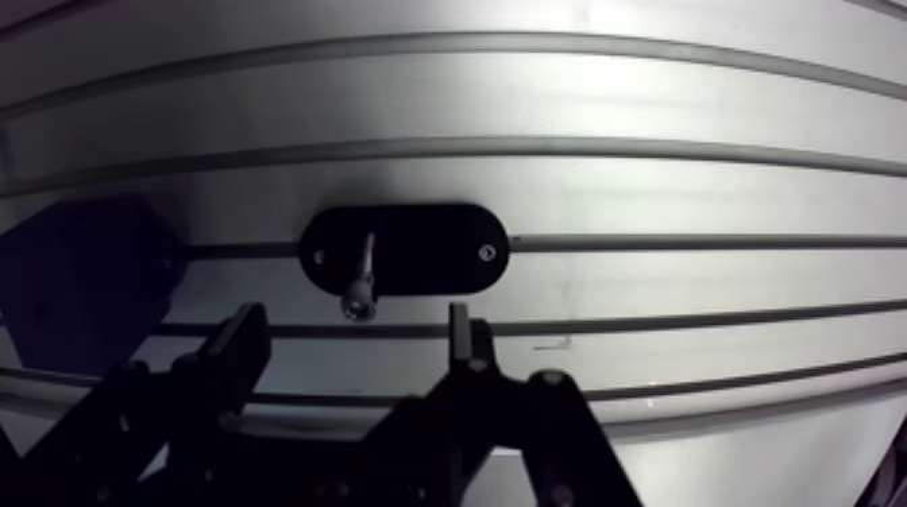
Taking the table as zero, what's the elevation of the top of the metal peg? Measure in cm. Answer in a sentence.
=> The top of the metal peg is 5.6 cm above the table.
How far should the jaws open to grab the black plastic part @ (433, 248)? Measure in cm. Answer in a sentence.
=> Edge to edge, the black plastic part @ (433, 248) spans 4.4 cm.
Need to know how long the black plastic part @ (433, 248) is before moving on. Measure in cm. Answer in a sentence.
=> End to end, the black plastic part @ (433, 248) spans about 10.4 cm.
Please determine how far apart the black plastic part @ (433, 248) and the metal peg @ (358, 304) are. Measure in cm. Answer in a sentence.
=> In the real scene, the black plastic part @ (433, 248) and the metal peg @ (358, 304) are separated by 5.4 cm, point to point.
